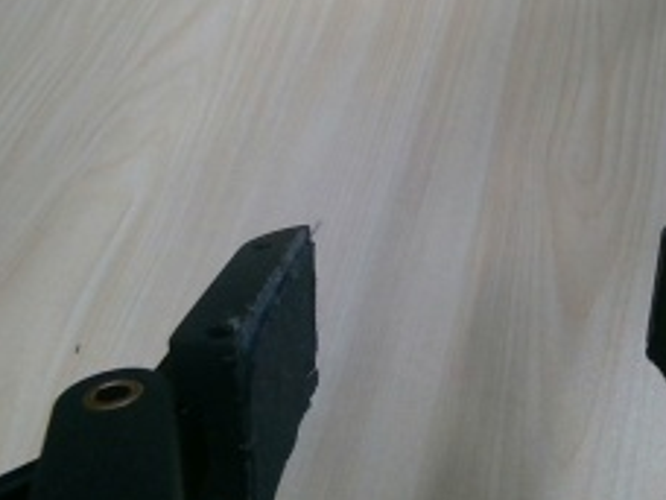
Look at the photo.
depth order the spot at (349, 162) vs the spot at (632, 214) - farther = The spot at (349, 162)
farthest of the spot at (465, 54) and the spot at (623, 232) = The spot at (465, 54)
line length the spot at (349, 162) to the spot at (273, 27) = 3.2 inches
